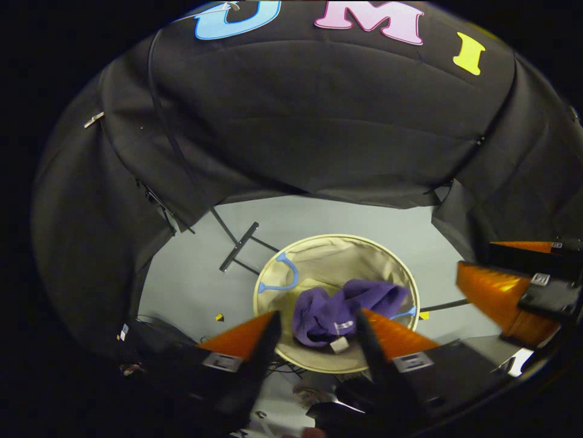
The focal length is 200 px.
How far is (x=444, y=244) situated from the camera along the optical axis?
2.855 ft

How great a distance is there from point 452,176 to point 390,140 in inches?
20.72

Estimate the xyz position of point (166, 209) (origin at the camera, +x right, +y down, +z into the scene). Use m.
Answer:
(-0.703, -0.061, 0.920)

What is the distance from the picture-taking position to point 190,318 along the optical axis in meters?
0.725

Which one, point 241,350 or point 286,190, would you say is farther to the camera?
point 286,190

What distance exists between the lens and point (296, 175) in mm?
824

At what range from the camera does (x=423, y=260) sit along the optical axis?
0.849 metres

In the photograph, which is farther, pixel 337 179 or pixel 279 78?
pixel 337 179

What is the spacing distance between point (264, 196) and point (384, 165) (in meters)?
0.613

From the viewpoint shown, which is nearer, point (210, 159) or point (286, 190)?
point (210, 159)

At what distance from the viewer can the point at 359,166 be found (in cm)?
75.6

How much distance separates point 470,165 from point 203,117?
3.847ft

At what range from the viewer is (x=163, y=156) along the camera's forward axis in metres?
0.699

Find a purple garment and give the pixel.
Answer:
(334,308)

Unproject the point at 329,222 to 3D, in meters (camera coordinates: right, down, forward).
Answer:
(0.196, 0.020, 0.992)

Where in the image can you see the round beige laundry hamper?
(320, 249)

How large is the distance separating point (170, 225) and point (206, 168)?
0.601 m

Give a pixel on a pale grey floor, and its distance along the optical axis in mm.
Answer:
[344,216], 1006 mm

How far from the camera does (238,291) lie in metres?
0.796

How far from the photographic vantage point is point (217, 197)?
37.12 inches
